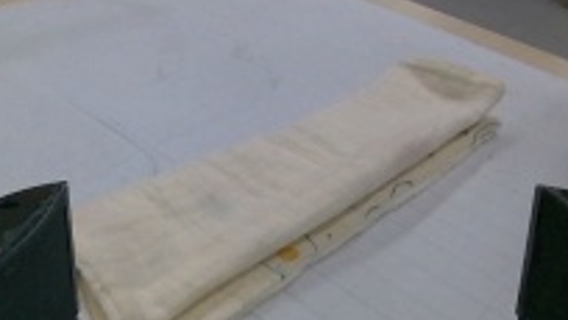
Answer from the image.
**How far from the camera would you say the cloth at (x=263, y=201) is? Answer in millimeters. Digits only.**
267

